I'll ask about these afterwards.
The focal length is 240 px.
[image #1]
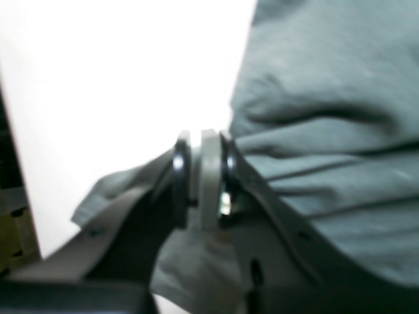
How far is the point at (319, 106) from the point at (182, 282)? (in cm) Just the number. 15.6
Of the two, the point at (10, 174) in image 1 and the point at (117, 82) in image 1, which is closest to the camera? point at (117, 82) in image 1
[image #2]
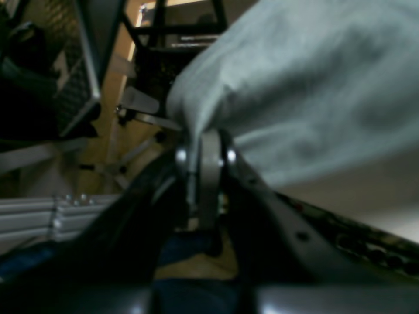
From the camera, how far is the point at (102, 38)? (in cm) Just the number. 35.0
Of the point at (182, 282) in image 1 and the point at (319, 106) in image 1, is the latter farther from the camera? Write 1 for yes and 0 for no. 0
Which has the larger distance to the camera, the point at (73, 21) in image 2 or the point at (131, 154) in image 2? point at (131, 154) in image 2
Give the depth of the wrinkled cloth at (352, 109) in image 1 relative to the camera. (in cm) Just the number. 12.8
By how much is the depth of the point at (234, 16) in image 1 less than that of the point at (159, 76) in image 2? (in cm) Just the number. 85.2
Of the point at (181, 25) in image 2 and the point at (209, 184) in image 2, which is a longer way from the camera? point at (181, 25) in image 2
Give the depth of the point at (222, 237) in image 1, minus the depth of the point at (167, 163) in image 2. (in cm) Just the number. 7.1
